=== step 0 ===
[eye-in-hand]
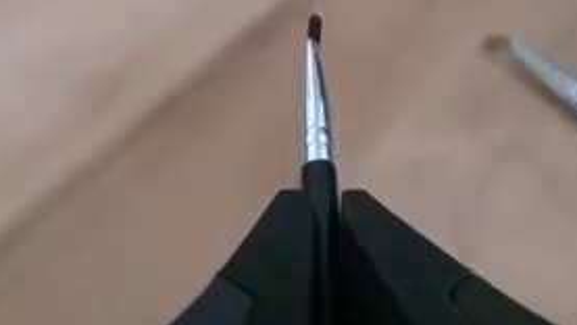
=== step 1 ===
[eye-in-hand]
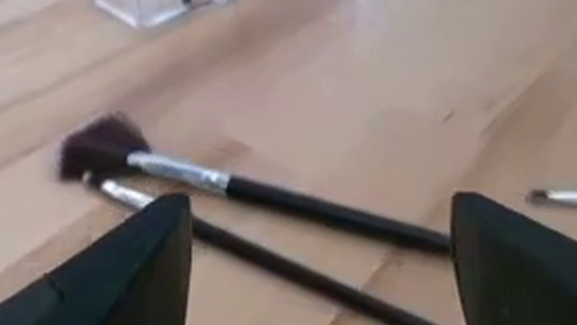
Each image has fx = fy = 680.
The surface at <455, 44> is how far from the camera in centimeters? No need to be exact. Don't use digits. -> thirty-four centimetres
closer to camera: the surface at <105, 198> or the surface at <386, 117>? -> the surface at <105, 198>
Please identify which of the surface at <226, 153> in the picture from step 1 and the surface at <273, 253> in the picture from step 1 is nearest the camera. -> the surface at <273, 253> in the picture from step 1
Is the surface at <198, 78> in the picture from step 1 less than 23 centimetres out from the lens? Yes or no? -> no
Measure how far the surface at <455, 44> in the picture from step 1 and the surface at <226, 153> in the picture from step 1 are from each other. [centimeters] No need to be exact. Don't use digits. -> fourteen centimetres
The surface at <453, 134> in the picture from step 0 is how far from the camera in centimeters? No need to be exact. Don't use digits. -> fifteen centimetres
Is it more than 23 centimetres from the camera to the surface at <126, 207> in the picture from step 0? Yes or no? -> no
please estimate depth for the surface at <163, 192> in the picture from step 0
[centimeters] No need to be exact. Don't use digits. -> fourteen centimetres
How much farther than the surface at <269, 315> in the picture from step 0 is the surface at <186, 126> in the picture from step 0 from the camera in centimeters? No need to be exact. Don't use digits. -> eight centimetres
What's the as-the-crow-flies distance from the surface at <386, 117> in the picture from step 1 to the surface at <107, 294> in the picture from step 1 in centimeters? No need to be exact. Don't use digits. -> twenty-three centimetres
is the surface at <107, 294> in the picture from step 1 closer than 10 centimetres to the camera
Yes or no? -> yes
